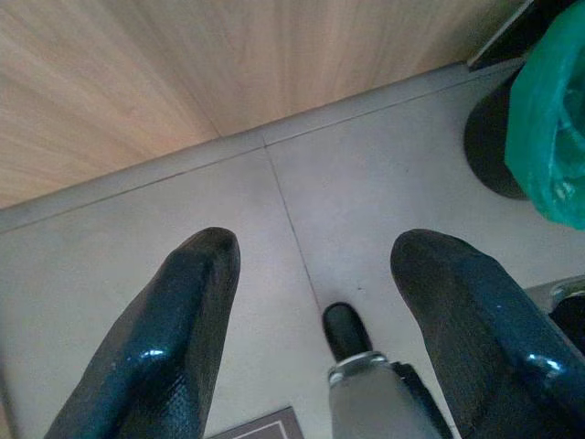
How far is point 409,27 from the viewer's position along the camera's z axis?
0.48 m

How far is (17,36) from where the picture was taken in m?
0.28

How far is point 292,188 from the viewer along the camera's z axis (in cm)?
66.9

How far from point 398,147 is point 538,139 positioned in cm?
25.8

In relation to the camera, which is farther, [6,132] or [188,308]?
[6,132]

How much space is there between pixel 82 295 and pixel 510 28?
823 mm

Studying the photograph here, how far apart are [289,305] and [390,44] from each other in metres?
0.44

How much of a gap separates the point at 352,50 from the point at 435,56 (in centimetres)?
20.0

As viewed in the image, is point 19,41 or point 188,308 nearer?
point 188,308

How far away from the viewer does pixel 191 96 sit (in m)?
0.47

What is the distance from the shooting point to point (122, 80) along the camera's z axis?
0.39m

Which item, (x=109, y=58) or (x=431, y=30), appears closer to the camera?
(x=109, y=58)

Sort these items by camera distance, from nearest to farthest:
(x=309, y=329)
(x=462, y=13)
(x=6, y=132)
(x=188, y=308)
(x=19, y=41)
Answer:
1. (x=188, y=308)
2. (x=19, y=41)
3. (x=6, y=132)
4. (x=462, y=13)
5. (x=309, y=329)

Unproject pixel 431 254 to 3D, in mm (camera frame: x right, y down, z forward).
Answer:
(30, 8, 82)

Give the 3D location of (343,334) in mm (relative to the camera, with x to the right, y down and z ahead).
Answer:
(84, 201, 635)

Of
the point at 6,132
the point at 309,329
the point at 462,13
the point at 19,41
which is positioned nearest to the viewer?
the point at 19,41

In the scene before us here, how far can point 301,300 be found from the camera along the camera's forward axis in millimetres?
652

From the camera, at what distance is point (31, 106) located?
378mm

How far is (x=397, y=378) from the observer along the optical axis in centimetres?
27.9

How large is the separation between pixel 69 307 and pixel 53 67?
1.539 ft

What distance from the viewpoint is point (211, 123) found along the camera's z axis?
589mm

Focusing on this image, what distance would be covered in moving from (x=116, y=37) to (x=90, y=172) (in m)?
0.38

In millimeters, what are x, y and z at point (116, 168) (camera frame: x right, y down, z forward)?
(-315, -86, 655)
